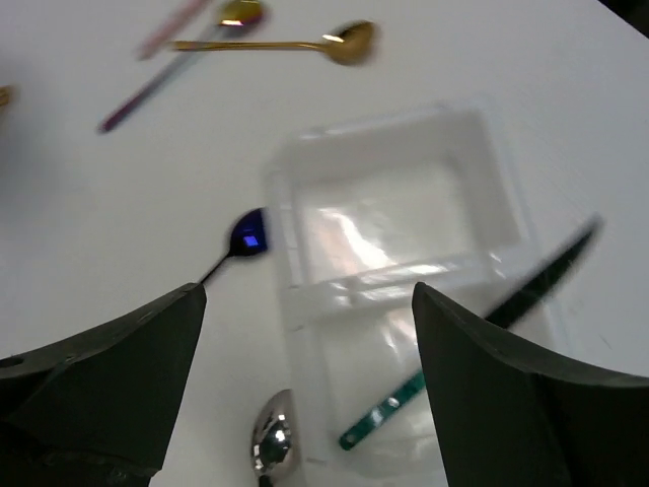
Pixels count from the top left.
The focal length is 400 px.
> Need depth of the tray at (385,287) from the camera. Give it in cm.
About 25.6 cm from the camera.
> How far does the camera sit from the surface at (102,370), in cm?
It's roughly 8.2 cm from the lens.
> Distance of the green utensil at (390,411) from the lens, in cm?
28.6 cm from the camera.
> Depth estimate for the surface at (550,23), please. Give it in cm.
37.5 cm from the camera.
